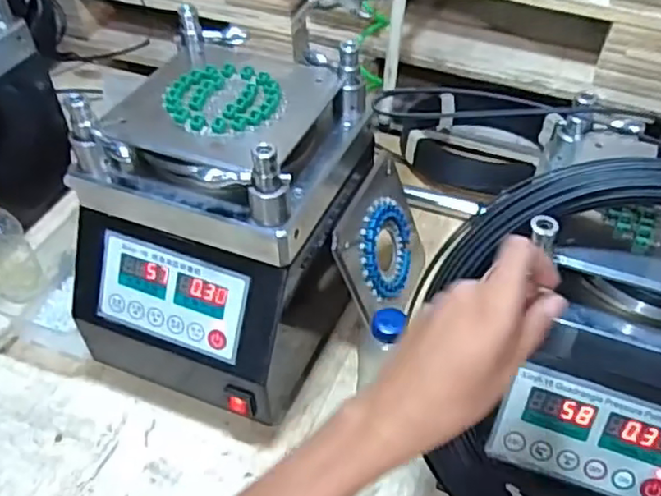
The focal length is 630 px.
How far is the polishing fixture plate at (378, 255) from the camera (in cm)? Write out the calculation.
Opposite edges: (380, 154), (398, 335)
Real span ≈ 21.0 cm
Span in pixels = √((398 - 380)² + (335 - 154)²) = 182 px
Distance from the camera = focal length × real span / span in pixels = 630 × 21.0 / 182 = 72.7 cm
